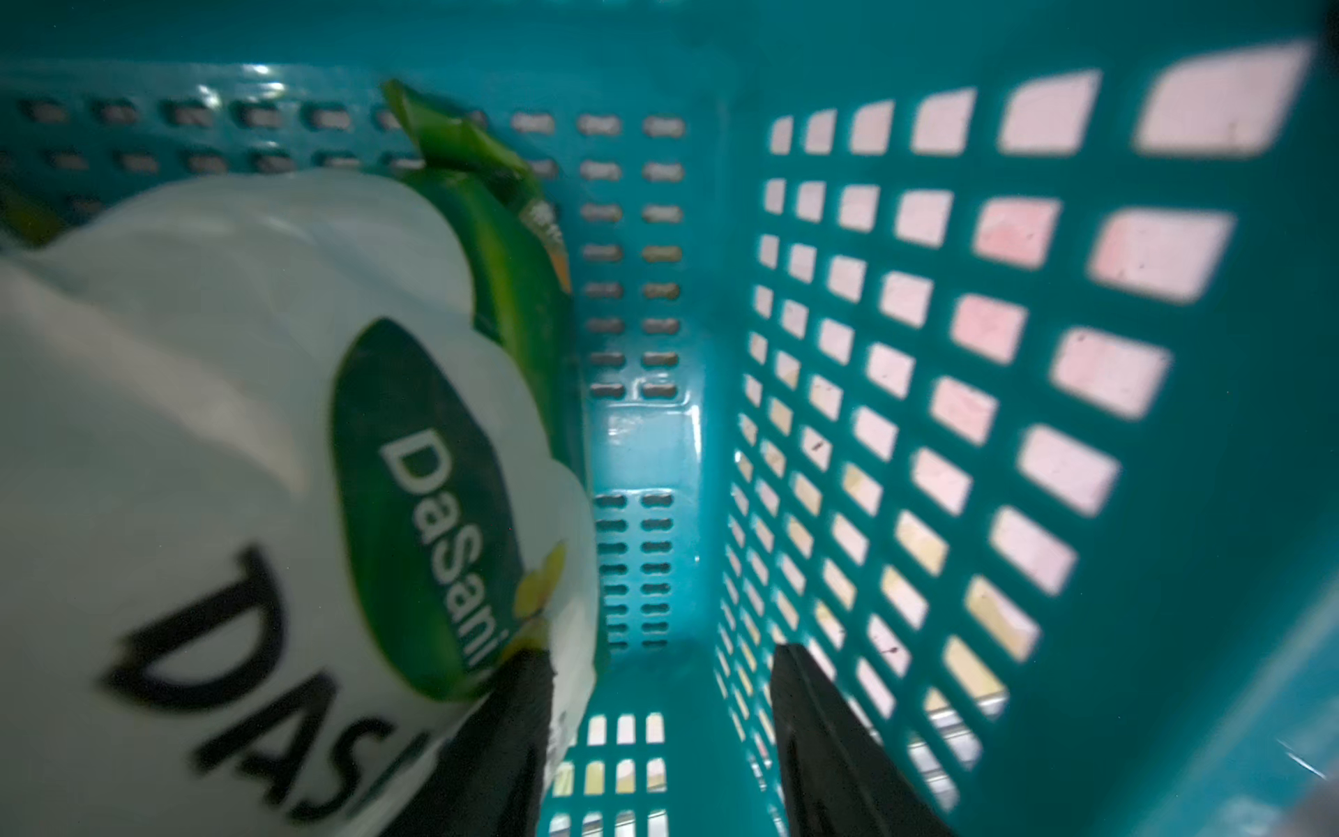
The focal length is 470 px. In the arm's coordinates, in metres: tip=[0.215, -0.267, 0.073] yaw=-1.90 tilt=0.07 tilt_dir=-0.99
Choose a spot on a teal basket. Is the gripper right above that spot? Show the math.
Teal basket: pixel (653, 441)
Going straight down, the gripper lands at: (651, 440)
Error right in the image ≈ 0.001 m
Error up in the image ≈ -0.001 m
Image right, in the arm's axes = (cos(yaw), sin(yaw)) = (cos(-1.90), sin(-1.90)) = (-0.323, -0.946)
Image up, in the arm's axes = (-sin(yaw), cos(yaw)) = (0.946, -0.323)
Move = error right × image right + error up × image up = 0.001 × (-0.323, -0.946) + (-0.001) × (0.946, -0.323) = (-0.001, -0.001) m
Goal = tip + move = (0.215, -0.267) + (-0.001, -0.001) = (0.214, -0.268) m
Distance to move = √((-0.001)² + (-0.001)²) = 0.001 m
Lined up (within 0.02 m)? 0.001 < 0.02, so yes
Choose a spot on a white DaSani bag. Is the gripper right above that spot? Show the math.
White DaSani bag: pixel (217, 436)
Going straight down, the gripper lands at: (651, 440)
Error right in the image ≈ -0.049 m
Error up in the image ≈ 0.062 m
Image right, in the arm's axes = (cos(yaw), sin(yaw)) = (cos(-1.90), sin(-1.90)) = (-0.323, -0.946)
Image up, in the arm's axes = (-sin(yaw), cos(yaw)) = (0.946, -0.323)
Move = error right × image right + error up × image up = -0.049 × (-0.323, -0.946) + 0.062 × (0.946, -0.323) = (0.074, 0.026) m
Goal = tip + move = (0.215, -0.267) + (0.074, 0.026) = (0.289, -0.241) m
Distance to move = √(0.074² + 0.026²) = 0.078 m
Lined up (within 0.02 m)? 0.078 ≥ 0.02, so no
